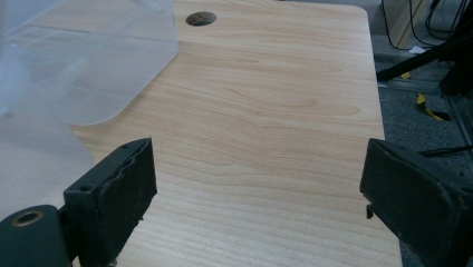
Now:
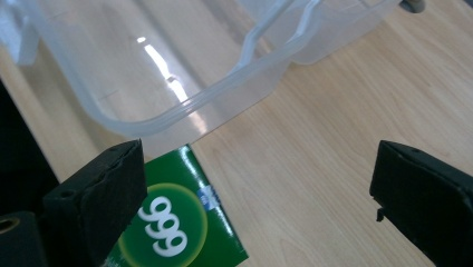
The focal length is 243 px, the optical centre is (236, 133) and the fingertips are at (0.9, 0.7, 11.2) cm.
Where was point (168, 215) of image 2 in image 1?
out of view
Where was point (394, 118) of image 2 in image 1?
[242, 106]
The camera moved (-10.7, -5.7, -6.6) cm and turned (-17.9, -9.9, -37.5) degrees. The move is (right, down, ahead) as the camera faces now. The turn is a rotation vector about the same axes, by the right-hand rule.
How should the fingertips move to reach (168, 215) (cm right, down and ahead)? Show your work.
Match in image 1: out of view, so can't triangulate
Estimated depth ≈ 15.2 cm
Right of the camera = (x - centre x) × depth / focal length = (168 - 236) × 15.2 / 243 = -4.3 cm
Down from the camera = (y - centre y) × depth / focal length = (215 - 133) × 15.2 / 243 = 5.1 cm
Offset = (right, down, depth) - fingertips = (-4.3, 5.1, 15.2) - (0.9, 0.7, 11.2) = (-5.2, 4.4, 4.0) cm
Between the fingers? no
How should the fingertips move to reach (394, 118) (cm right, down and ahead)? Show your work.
Match in image 1: (242, 106)
Lens distortion: small
Corrected for the turn = (242, 106) rotated by (17.9, 9.9, 37.5) degrees = (327, 53)
Disparity in x = 327 - 394 = -67 px
Pixels from centre = 327 - 236 = 91 px
Depth = (focal length × move right - pixels from centre × move ahead) / disparity = (243 × (-10.7) - 91 × (-6.6)) / (-67) = (-2600.1 - (-600.6)) / (-67) = -1999.5 / (-67) = 29.8 cm
Right of the camera ≈ 19.5 cm
Down from the camera ≈ -1.8 cm
Offset = (right, down, depth) - fingertips = (19.5, -1.8, 29.8) - (0.9, 0.7, 11.2) = (18.6, -2.5, 18.6) cm
Between the fingers? no
